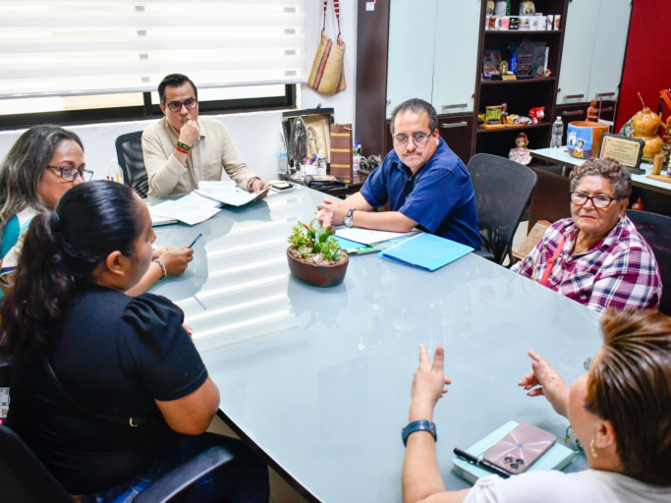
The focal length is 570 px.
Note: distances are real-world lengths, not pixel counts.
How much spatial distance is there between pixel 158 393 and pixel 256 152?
2.96 meters

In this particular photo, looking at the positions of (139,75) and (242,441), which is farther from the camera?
(139,75)

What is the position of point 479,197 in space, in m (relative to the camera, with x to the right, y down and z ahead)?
(0.67, -0.25, 2.65)

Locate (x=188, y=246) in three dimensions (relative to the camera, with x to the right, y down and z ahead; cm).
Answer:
(-54, -2, 207)

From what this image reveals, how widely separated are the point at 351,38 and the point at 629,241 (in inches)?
108

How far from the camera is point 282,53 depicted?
12.4ft

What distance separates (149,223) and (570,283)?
136 cm

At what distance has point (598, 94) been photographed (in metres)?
5.03

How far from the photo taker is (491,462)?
103 cm

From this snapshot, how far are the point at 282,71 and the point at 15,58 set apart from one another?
5.17 ft

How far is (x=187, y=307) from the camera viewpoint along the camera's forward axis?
5.69 ft

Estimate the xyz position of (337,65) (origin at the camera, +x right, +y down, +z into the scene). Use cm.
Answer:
(1, -126, 386)

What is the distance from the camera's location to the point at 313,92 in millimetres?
4000

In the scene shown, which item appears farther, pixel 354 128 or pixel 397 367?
pixel 354 128

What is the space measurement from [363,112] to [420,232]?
1970 mm

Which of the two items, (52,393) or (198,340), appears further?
(198,340)

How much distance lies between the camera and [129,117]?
3.45 meters

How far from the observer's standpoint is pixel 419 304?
67.9 inches

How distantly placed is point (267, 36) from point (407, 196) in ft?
5.96

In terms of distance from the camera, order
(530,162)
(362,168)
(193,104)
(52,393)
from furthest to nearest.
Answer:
(530,162) > (362,168) > (193,104) > (52,393)

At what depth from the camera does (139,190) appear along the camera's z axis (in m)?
3.07

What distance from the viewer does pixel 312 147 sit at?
4.01 metres

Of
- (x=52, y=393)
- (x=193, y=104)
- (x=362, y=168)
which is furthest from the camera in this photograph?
(x=362, y=168)
